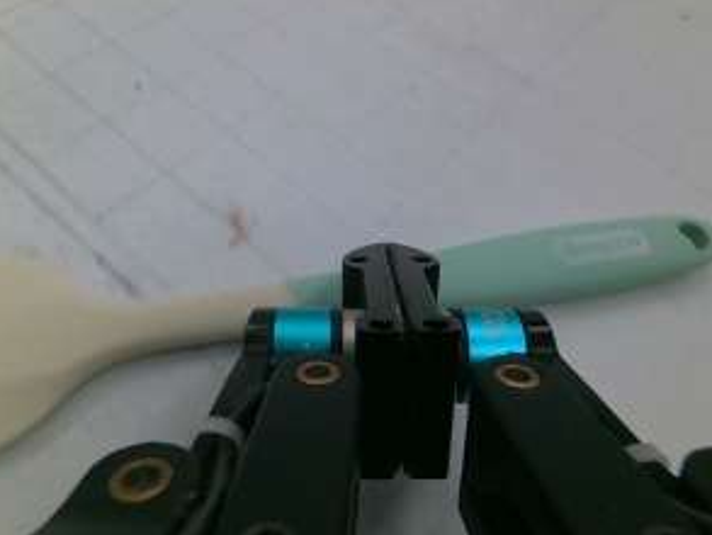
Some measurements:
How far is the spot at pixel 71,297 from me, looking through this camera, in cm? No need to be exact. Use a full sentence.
The range from the camera to the spot at pixel 71,297 is 11 cm.
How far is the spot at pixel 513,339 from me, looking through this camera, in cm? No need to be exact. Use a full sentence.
The range from the camera to the spot at pixel 513,339 is 8 cm.
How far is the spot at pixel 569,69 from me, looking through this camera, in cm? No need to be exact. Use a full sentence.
The range from the camera to the spot at pixel 569,69 is 17 cm.
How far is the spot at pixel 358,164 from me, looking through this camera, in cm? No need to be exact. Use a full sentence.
The range from the camera to the spot at pixel 358,164 is 14 cm.
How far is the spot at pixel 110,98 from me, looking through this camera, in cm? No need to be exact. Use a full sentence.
The range from the camera to the spot at pixel 110,98 is 13 cm.
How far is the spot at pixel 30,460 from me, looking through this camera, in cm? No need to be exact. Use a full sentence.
The range from the camera to the spot at pixel 30,460 is 9 cm.
